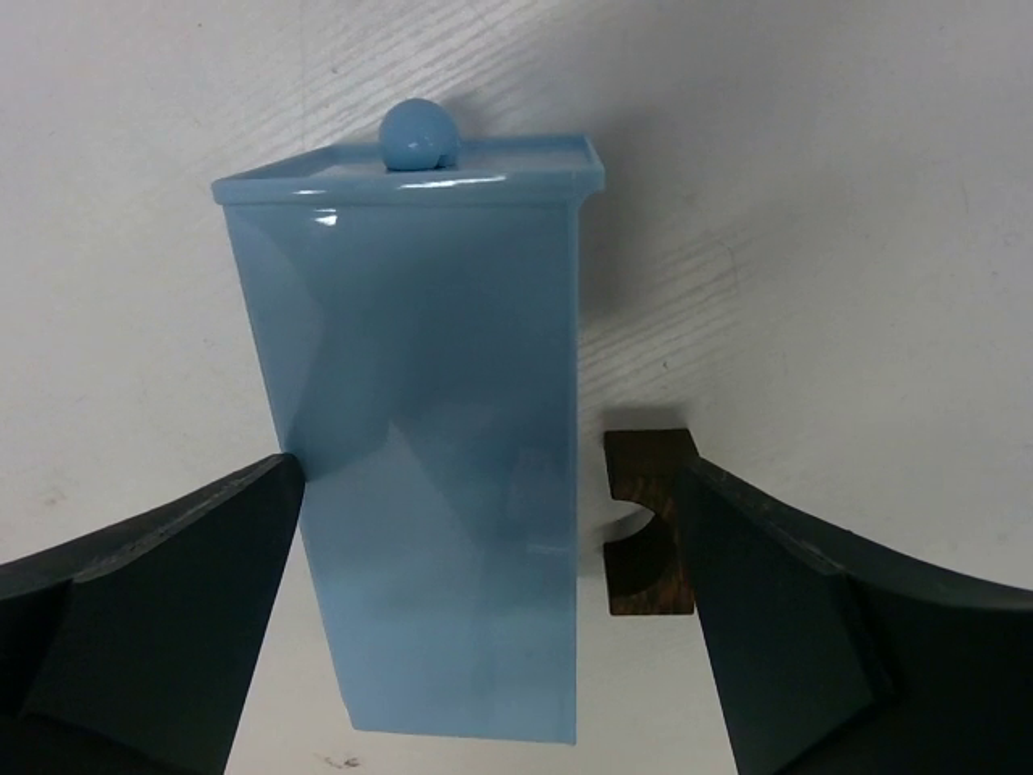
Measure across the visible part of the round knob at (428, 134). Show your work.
True span ≈ 1.8 cm
Opposite edges: (380, 134), (459, 134)
Span in the image = 459 − 380 = 79 px
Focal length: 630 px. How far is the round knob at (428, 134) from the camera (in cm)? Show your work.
Distance = focal length × true span ÷ span in the image = 630 × 1.8 ÷ 79 = 14.4 cm
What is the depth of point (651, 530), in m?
0.237
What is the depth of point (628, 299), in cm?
20.2
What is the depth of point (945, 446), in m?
0.221
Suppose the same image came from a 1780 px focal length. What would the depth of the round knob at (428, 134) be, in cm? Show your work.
Distance = focal length × true span ÷ span in the image = 1780 × 1.8 ÷ 79 = 40.6 cm
